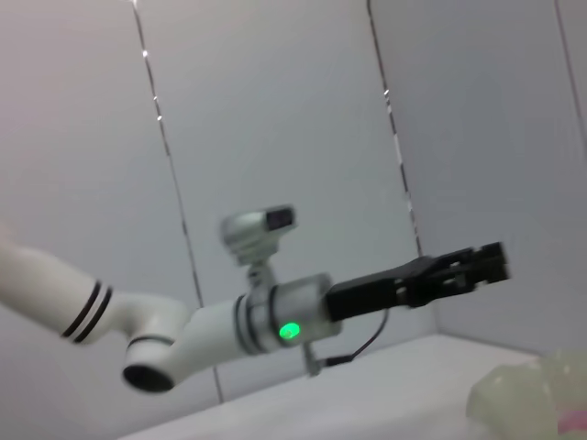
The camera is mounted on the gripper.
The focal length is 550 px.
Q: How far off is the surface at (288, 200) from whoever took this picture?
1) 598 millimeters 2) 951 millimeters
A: 2)
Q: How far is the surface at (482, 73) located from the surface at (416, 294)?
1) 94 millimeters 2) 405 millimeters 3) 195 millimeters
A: 2)
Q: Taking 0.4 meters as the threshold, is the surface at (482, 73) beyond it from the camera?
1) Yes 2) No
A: 1)
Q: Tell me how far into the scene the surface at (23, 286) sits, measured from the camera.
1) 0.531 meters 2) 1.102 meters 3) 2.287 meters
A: 1)
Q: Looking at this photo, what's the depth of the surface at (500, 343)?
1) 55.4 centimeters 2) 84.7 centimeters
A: 2)
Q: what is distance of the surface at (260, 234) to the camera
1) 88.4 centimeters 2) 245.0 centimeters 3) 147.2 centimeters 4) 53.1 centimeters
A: 4)
